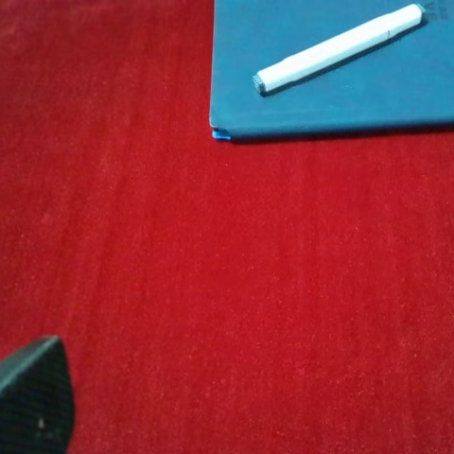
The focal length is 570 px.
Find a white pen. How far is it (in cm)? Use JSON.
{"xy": [381, 28], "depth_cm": 45.5}
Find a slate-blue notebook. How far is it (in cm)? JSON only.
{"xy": [422, 79], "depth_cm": 44.4}
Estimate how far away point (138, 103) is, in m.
0.471
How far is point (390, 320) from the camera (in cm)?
36.2
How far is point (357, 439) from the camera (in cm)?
32.7
